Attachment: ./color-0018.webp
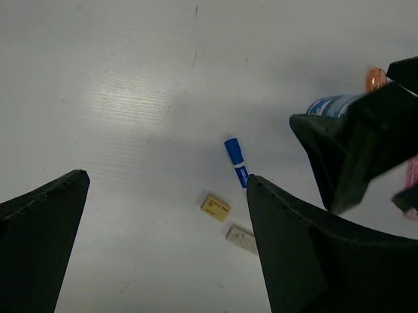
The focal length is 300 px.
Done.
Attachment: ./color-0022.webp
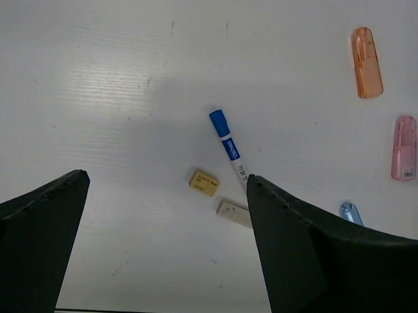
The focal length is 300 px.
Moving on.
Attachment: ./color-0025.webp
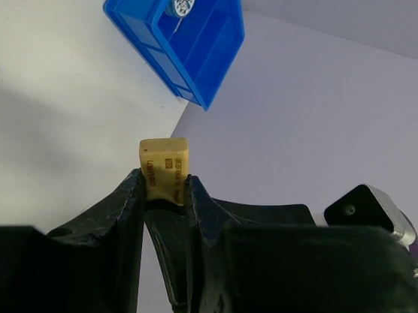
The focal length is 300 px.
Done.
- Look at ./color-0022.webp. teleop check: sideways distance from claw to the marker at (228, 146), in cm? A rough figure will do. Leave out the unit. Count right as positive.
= +7
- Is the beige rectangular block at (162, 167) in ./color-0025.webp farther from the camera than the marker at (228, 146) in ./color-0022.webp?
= No
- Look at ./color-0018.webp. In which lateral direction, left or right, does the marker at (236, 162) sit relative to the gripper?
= right
